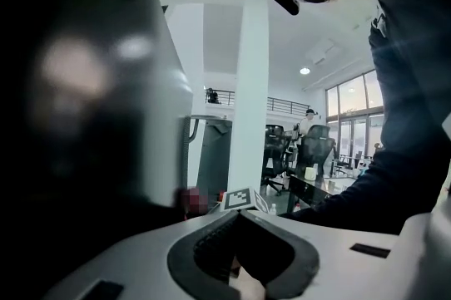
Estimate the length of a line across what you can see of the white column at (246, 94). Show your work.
True size ≈ 22.8 cm
Edge pixels: (234, 94), (267, 96)
Size in the image = √((267 - 234)² + (96 - 94)²) = 33 px
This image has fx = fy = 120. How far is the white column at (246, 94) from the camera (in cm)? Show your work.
Distance from the camera = focal length · true size / size in the image = 120 · 22.8 / 33 = 82.9 cm
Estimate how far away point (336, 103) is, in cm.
555.3
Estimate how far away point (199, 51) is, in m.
2.484
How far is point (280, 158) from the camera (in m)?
1.976
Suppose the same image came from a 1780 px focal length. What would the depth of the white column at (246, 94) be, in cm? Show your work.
Distance from the camera = focal length · true size / size in the image = 1780 · 22.8 / 33 = 1229.8 cm
